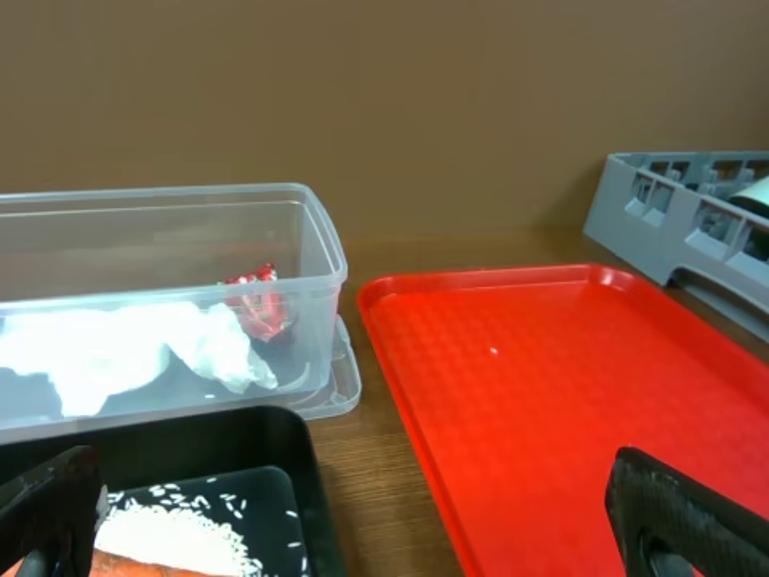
the red wrapper along-axis distance ahead of gripper = 20.0 cm
lateral gap from the jaws to the red wrapper = 5.8 cm to the left
